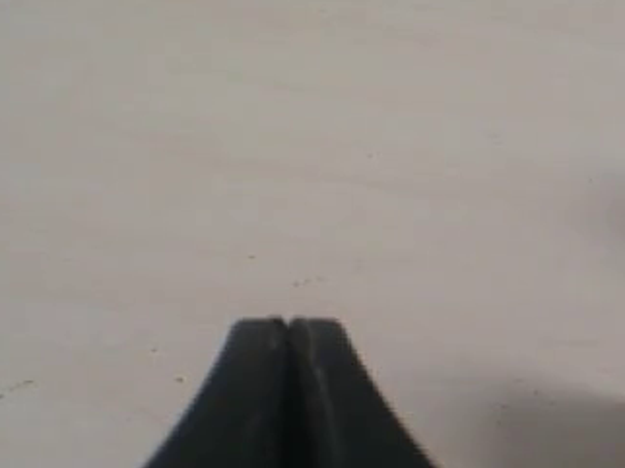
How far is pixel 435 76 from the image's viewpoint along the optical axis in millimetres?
522

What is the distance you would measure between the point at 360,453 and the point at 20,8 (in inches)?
19.28

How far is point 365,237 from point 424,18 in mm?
213

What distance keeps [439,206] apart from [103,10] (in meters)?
0.23

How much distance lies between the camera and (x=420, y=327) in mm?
378

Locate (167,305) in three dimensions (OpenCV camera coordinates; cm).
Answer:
(-5.5, 2.7, 36.9)

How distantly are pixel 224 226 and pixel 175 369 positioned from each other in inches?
3.15

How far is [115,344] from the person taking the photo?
1.156 ft

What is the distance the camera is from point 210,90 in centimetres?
48.5

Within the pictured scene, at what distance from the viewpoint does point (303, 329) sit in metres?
0.12

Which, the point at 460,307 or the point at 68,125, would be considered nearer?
the point at 460,307

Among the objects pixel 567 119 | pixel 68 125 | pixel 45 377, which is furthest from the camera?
pixel 567 119

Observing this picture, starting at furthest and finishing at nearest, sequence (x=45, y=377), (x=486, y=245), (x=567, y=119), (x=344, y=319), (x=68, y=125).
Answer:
(x=567, y=119), (x=68, y=125), (x=486, y=245), (x=344, y=319), (x=45, y=377)

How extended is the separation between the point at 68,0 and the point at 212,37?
0.09 metres

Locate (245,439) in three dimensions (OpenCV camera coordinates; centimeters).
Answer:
(-0.6, 1.8, 8.9)

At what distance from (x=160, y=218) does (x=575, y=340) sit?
17.6cm

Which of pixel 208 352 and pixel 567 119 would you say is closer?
pixel 208 352

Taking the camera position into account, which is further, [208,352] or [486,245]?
[486,245]

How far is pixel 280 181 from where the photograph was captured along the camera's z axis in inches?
17.10

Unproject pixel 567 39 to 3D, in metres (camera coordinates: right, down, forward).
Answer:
(0.154, -0.117, 0.574)

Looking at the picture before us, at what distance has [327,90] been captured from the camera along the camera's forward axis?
49.8 centimetres

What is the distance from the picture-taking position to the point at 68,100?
0.46m

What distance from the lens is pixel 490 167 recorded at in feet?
1.52
